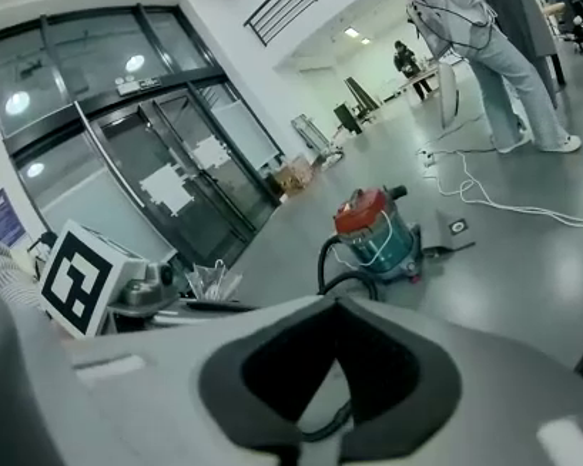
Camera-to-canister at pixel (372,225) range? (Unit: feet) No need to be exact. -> Approximately 3 feet.
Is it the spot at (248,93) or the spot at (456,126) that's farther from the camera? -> the spot at (248,93)
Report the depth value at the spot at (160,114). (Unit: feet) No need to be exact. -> It's 8 feet away.
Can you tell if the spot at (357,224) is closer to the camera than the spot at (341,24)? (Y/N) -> Y
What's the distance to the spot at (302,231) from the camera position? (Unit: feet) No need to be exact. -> Looks like 7 feet.
